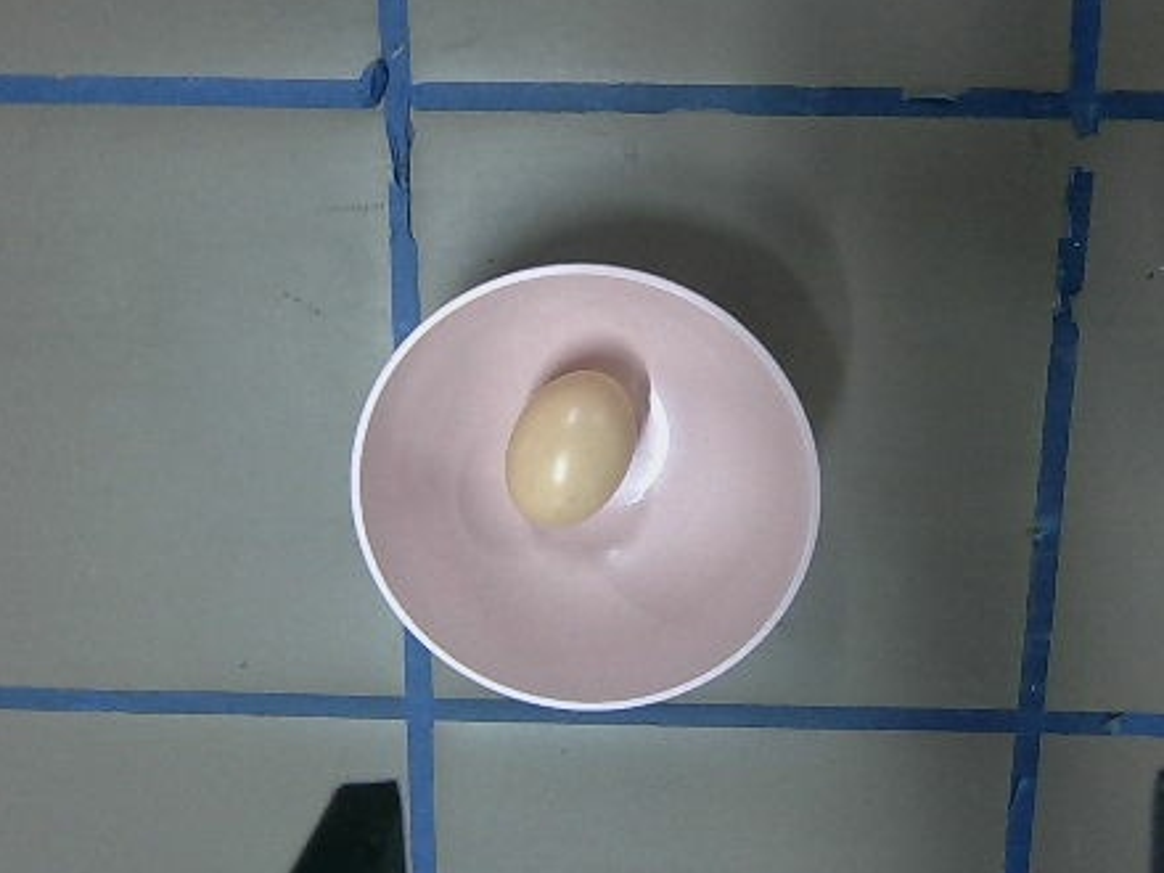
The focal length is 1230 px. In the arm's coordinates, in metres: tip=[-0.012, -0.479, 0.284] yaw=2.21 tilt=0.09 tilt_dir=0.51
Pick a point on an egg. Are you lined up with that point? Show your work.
Egg: at (575, 432)
Going straight down, the gripper lands at: (723, 380)
Gap right in the image ≈ -0.051 m
Gap up in the image ≈ -0.017 m
Image right, in the arm's axes = (cos(yaw), sin(yaw)) = (cos(2.21), sin(2.21)) = (-0.597, 0.803)
Image up, in the arm's axes = (-sin(yaw), cos(yaw)) = (-0.803, -0.597)
Move = gap right · image right + gap up · image up = -0.051 · (-0.597, 0.803) + (-0.017) · (-0.803, -0.597) = (0.044, -0.031) m
New position = tip + move = (-0.012, -0.479) + (0.044, -0.031) = (0.032, -0.510) m
Distance to move = √(0.044² + (-0.031)²) = 0.054 m
Lined up (within 0.02 m)? 0.054 ≥ 0.02, so no
